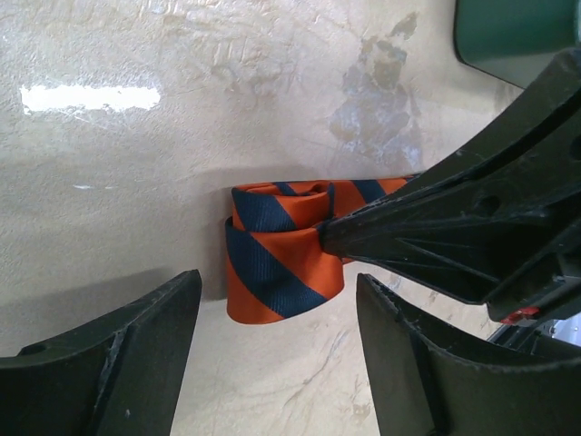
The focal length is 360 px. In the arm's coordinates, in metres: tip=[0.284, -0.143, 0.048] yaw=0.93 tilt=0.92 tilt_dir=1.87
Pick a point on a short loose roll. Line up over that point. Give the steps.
Short loose roll: pixel (277, 263)
Going straight down, the gripper lands at: (263, 273)
Offset right in the image ≈ 0.006 m
Offset up in the image ≈ 0.003 m
Image right, in the arm's axes = (cos(yaw), sin(yaw)) = (cos(0.93), sin(0.93)) = (0.598, 0.802)
Image up, in the arm's axes = (-sin(yaw), cos(yaw)) = (-0.802, 0.598)
Move = offset right × image right + offset up × image up = 0.006 × (0.598, 0.802) + 0.003 × (-0.802, 0.598) = (0.001, 0.007) m
Goal = tip + move = (0.284, -0.143) + (0.001, 0.007) = (0.285, -0.136) m
Length of the move = √(0.001² + 0.007²) = 0.007 m
Lined up before moving (within 0.02 m)? 0.007 < 0.02, so yes
